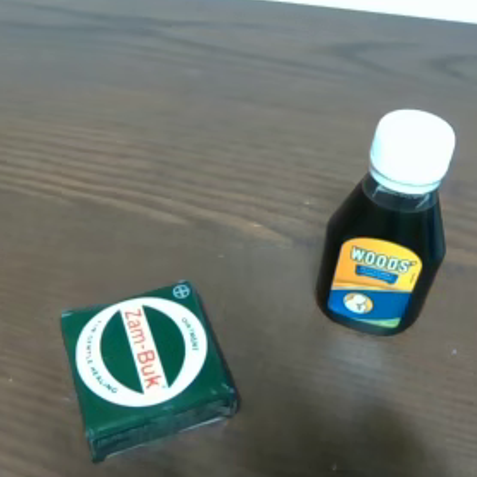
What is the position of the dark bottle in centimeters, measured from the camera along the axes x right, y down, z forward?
(6.6, 0.0, 23.6)

